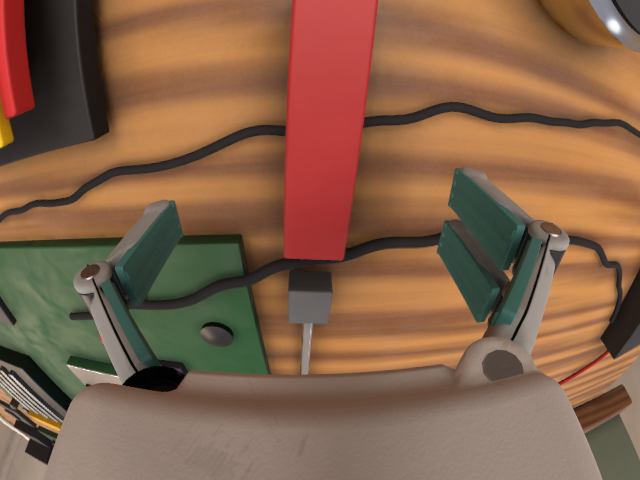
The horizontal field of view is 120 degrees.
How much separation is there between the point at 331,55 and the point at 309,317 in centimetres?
16.9

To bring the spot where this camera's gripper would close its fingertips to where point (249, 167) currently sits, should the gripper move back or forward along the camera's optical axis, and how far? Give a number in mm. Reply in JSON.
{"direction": "forward", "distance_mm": 45}

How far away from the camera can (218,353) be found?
0.256 metres

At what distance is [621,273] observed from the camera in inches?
9.23

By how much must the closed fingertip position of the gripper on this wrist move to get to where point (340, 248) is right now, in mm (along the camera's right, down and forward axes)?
(15, 16, 41)

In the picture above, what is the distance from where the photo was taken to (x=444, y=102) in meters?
0.154

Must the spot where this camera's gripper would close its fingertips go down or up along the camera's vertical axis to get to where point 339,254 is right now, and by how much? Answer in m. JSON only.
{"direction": "down", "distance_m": 0.020}

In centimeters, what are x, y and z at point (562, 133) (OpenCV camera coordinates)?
(17.2, -7.6, 16.0)

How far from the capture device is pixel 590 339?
322 mm

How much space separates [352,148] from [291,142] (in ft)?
0.092

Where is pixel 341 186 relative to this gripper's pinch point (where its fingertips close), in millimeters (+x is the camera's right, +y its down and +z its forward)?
(14, -15, 18)

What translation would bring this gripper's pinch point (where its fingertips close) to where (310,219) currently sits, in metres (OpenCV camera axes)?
(-0.002, 0.001, 0.029)

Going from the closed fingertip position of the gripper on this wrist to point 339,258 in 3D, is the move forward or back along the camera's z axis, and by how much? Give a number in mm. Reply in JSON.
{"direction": "forward", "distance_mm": 45}

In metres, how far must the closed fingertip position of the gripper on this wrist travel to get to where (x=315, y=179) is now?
0.023

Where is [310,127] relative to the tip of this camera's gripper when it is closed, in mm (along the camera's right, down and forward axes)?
(-1, -38, 0)

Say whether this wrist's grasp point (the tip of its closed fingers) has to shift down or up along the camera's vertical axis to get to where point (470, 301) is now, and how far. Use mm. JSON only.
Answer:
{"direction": "down", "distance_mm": 36}

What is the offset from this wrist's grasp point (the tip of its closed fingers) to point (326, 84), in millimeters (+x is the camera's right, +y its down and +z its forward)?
(6, -54, -12)

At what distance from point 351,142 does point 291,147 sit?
28 millimetres

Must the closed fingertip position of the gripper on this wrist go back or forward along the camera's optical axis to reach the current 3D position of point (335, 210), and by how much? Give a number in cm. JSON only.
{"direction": "forward", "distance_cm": 2.6}

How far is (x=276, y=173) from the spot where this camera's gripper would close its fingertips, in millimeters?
60
